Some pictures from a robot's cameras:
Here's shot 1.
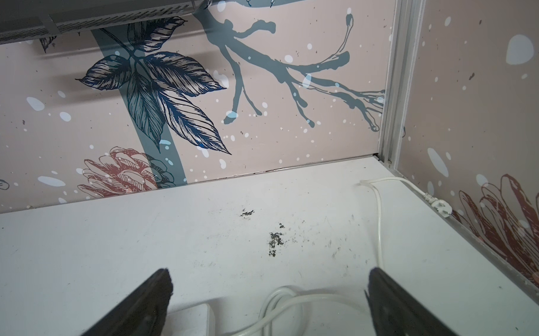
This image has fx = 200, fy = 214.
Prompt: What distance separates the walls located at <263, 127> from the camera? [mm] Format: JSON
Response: {"value_mm": 528}

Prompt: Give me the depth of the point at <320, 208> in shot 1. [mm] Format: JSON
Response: {"value_mm": 395}

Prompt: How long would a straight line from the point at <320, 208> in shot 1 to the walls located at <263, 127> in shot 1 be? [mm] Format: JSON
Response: {"value_mm": 248}

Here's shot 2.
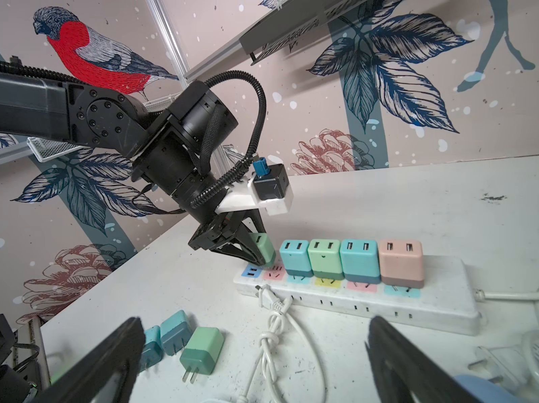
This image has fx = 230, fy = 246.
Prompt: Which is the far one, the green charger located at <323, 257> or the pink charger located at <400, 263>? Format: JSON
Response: {"value": "green charger"}

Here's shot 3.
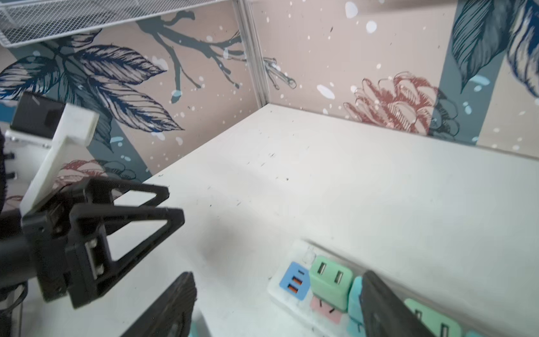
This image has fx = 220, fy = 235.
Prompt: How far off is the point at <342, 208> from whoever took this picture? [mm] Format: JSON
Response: {"value_mm": 369}

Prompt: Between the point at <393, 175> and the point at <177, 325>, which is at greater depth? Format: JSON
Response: {"value": "point at <393, 175>"}

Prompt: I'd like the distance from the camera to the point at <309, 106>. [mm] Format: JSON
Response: {"value_mm": 709}

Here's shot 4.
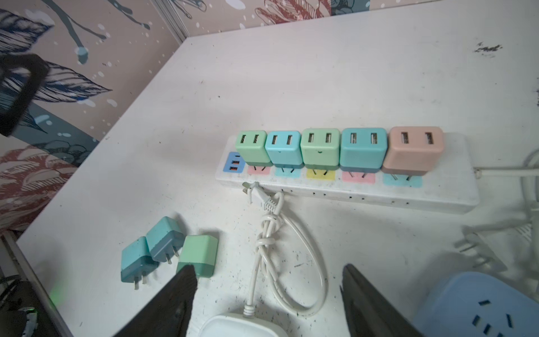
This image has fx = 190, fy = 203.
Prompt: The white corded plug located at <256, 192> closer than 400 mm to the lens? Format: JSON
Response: {"value": true}

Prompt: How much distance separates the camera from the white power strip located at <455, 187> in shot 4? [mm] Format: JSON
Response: {"value_mm": 181}

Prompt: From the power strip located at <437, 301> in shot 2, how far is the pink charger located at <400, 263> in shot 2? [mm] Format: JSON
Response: {"value_mm": 46}

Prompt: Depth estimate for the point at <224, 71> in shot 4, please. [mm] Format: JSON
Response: {"value_mm": 486}

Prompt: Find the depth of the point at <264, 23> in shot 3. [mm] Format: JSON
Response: {"value_mm": 665}

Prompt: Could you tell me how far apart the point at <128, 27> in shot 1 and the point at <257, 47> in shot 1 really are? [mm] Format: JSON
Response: {"value_mm": 274}

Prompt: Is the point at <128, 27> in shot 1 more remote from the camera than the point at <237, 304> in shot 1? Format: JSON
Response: {"value": true}

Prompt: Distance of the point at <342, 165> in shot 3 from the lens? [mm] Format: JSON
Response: {"value_mm": 449}

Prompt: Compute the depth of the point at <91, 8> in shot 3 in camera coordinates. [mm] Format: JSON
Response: {"value_mm": 438}

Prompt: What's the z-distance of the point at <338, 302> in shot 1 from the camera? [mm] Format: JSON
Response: {"value_mm": 250}

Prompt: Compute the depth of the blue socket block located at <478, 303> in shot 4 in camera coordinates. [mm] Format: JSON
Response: {"value_mm": 142}

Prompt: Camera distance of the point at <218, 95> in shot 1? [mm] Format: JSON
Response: {"value_mm": 488}

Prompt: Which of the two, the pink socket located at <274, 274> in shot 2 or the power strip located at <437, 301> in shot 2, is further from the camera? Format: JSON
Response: {"value": "pink socket"}

